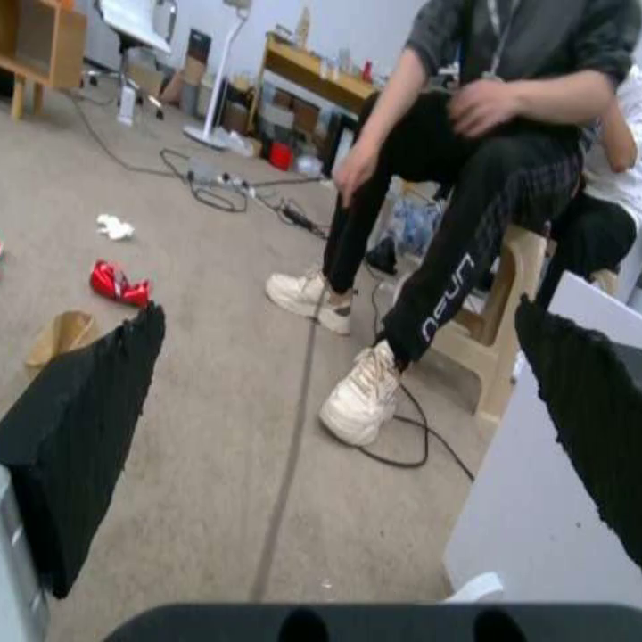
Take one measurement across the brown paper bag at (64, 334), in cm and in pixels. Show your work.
True size ≈ 11.8 cm
Edges: (28, 355), (93, 318)
Size in the image = √((93 − 28)² + (355 − 318)²) = 75 px
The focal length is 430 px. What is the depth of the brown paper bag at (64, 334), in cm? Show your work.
Distance from the camera = focal length × true size / size in the image = 430 × 11.8 / 75 = 67.7 cm
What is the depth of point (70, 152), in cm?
173.3
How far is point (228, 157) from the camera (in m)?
3.138
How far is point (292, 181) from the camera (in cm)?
338.1
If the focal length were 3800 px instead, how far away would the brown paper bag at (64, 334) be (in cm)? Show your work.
Distance from the camera = focal length × true size / size in the image = 3800 × 11.8 / 75 = 597.9 cm
